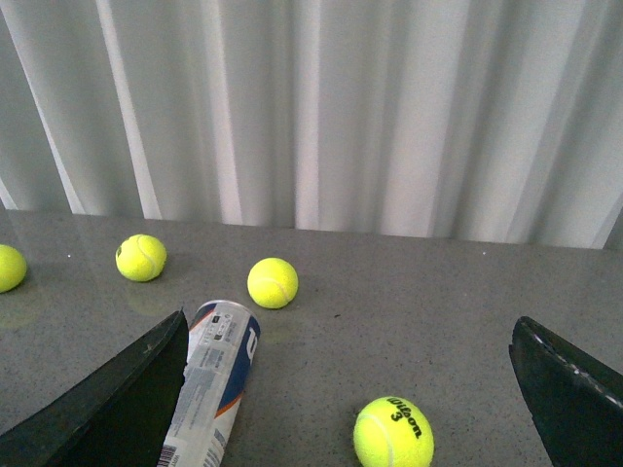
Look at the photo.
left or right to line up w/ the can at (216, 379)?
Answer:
left
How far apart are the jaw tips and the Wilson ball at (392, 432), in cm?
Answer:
~24.1 centimeters
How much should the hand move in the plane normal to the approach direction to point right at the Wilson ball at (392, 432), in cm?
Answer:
right by 5.4 centimeters and down by 20.9 centimeters
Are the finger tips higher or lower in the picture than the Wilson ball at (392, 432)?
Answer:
higher
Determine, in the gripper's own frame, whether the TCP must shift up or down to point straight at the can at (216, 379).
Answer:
down
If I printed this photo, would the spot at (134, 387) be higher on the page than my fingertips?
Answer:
no
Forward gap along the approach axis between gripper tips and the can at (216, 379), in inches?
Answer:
~6.0 inches
